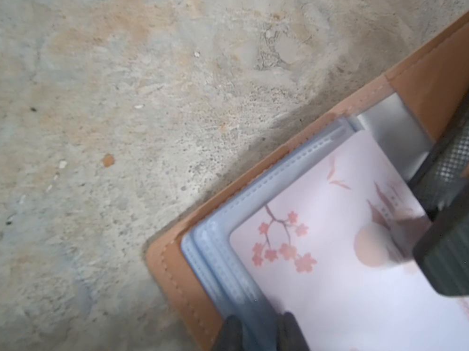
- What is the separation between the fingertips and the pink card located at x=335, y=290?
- around 0.025 m
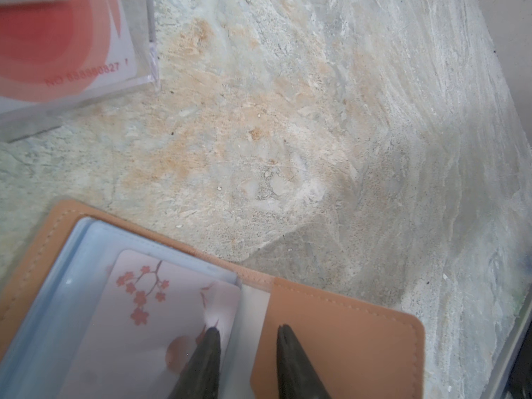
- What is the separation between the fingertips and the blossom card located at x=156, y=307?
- around 0.039 m
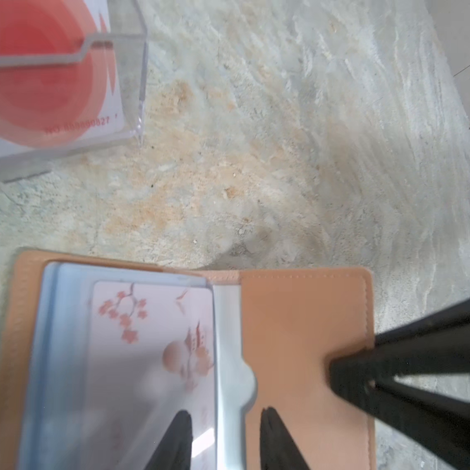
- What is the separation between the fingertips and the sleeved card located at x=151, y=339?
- around 0.043 m
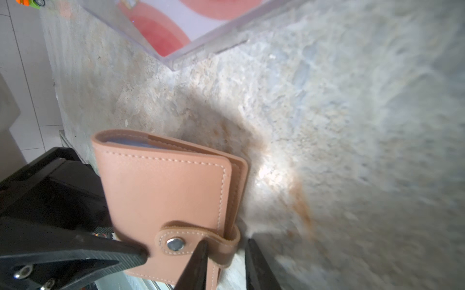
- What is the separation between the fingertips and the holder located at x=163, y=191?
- around 0.048 m
